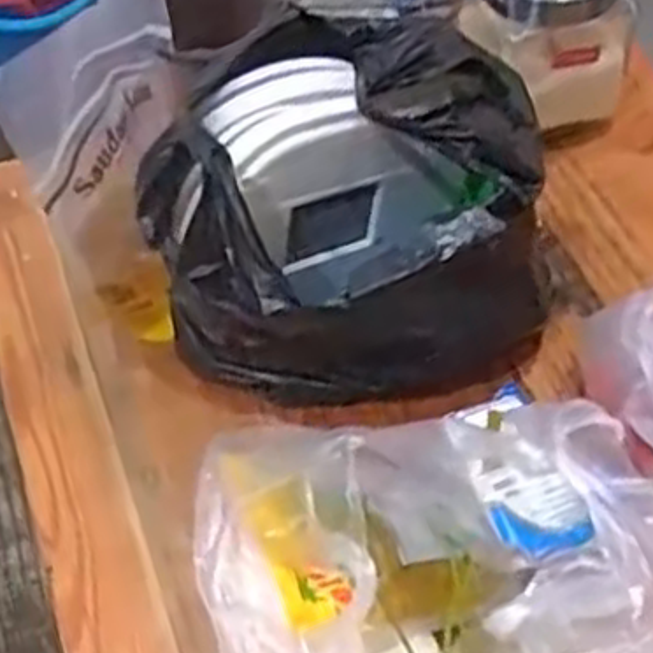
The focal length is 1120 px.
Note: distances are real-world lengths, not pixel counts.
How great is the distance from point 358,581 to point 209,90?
0.323m

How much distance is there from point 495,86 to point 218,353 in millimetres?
247

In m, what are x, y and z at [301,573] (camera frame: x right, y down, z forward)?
(-0.012, 0.120, 0.546)

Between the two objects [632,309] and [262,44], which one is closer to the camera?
[632,309]

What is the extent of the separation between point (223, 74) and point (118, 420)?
0.799ft

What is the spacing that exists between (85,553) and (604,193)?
18.43 inches

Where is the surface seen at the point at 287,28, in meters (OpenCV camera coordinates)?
(-0.025, -0.186, 0.704)

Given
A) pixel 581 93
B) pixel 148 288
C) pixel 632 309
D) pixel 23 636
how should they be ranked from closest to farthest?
pixel 632 309 < pixel 148 288 < pixel 581 93 < pixel 23 636

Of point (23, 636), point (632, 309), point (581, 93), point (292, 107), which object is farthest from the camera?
point (23, 636)

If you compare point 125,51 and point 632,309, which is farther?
point 125,51

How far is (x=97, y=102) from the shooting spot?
26.57 inches

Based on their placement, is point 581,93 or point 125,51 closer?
point 125,51

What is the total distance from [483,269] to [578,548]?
19.3cm

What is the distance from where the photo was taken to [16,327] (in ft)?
2.652

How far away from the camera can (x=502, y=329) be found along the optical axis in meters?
0.744

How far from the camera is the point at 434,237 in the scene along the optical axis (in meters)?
0.615

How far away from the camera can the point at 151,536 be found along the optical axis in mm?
709

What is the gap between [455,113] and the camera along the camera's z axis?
26.64 inches

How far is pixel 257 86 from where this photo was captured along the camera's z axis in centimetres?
68.4

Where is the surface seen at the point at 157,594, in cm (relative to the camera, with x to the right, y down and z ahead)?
(-10.2, 16.2, 67.8)

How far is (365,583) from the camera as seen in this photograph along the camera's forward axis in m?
0.545

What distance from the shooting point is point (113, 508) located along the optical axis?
2.355 ft

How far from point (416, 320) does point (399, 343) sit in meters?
0.021
